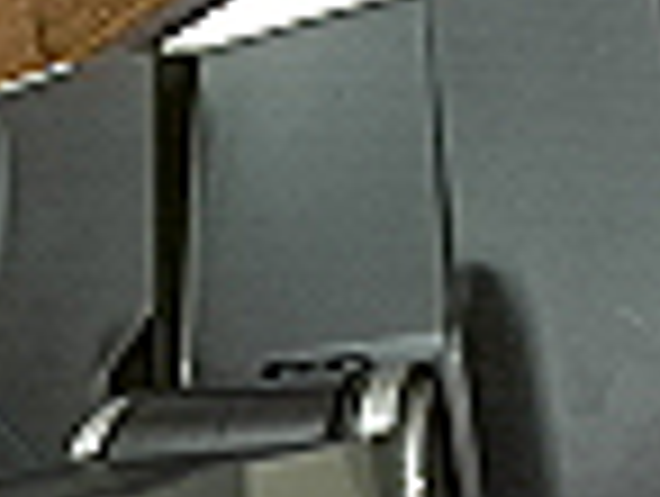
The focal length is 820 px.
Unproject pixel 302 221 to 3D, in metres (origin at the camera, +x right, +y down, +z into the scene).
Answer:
(-0.016, -0.017, 0.513)

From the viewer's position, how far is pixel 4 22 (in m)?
0.975

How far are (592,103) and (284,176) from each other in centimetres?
19.8

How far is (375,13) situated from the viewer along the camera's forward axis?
517mm

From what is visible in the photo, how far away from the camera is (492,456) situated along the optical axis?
1.306 ft

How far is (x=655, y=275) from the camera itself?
39.3 cm

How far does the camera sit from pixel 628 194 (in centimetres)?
40.6

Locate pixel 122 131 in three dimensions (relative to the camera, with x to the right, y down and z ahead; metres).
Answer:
(-0.136, -0.077, 0.551)

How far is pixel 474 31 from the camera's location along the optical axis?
45.7 cm

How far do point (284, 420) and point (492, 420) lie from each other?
112 millimetres

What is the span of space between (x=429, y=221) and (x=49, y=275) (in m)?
0.254

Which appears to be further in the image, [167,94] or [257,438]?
[167,94]

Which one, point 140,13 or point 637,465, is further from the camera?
point 140,13

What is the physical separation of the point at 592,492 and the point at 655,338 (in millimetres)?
80

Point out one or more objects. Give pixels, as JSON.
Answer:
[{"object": "short metal-grey bar", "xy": [230, 420]}]

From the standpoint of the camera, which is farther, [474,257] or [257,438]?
[474,257]

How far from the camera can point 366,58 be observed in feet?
1.699

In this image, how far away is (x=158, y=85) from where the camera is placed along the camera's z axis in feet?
1.813
